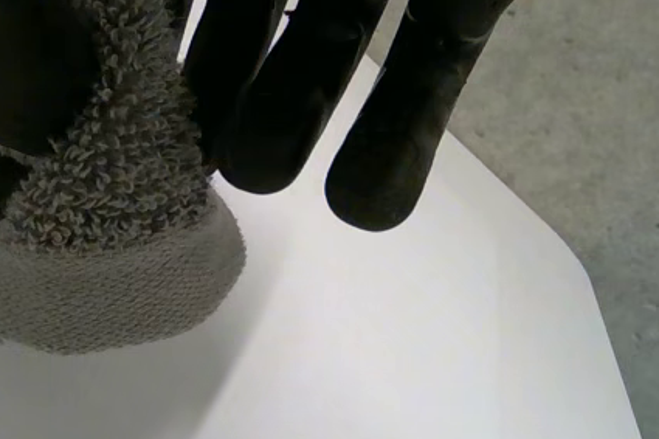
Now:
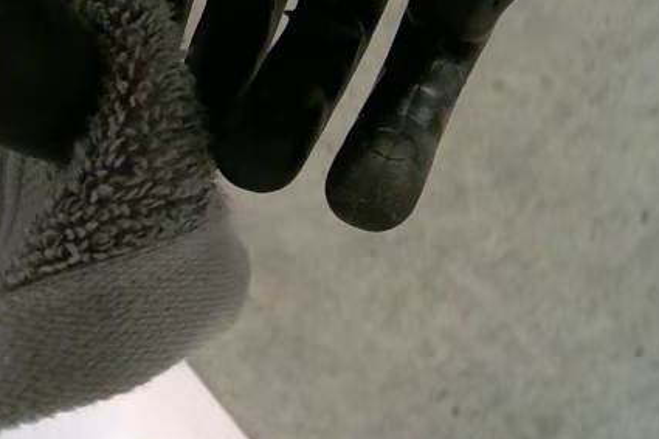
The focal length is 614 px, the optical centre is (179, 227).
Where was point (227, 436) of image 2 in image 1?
[482, 174]
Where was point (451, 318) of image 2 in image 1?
out of view
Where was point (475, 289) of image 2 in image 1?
out of view
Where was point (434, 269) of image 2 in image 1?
out of view
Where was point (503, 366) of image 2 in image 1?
out of view
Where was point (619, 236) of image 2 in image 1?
out of view
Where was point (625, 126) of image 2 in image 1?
out of view
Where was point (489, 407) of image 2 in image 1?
out of view
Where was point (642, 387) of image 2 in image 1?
out of view
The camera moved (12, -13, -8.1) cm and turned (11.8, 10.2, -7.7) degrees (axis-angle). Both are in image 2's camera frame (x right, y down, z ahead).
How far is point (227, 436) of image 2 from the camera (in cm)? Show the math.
Same point in image 1: (482, 174)
Lens distortion: small
Without the rotation = (482, 174) rotated by (-11.8, -10.2, 7.7) degrees = (354, 332)
Disparity in x = 354 - 227 = 127 px
Pixels from centre = 354 - 179 = 175 px
Depth = (focal length × move right - pixels from centre × move ahead) / disparity = (614 × 12 - 175 × (-8.1)) / 127 = (7368 - (-1417.5)) / 127 = 8785.5 / 127 = 69.2 cm
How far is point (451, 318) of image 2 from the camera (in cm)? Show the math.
Same point in image 1: out of view, so can't triangulate
Estimated depth ≈ 63.3 cm
